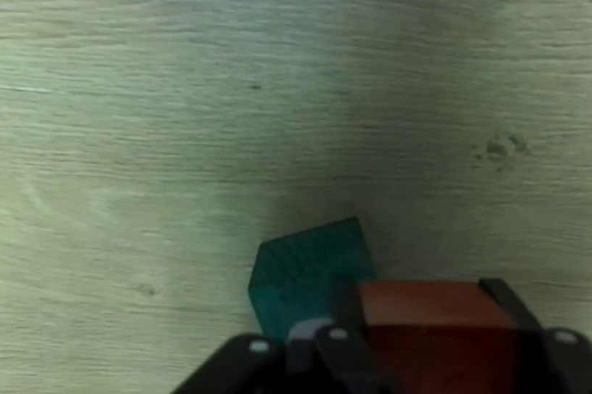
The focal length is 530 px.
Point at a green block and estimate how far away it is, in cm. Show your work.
Position in the image: (318, 255)
Endpoints: (250, 298), (370, 256)
Apparent size = √((370 − 250)² + (298 − 256)²) = 127 px
True size ≈ 5.4 cm
Distance from the camera = focal length × true size / apparent size = 530 × 5.4 / 127 = 22.5 cm
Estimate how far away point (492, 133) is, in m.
0.242
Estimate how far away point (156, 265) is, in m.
0.273
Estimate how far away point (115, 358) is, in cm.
29.7
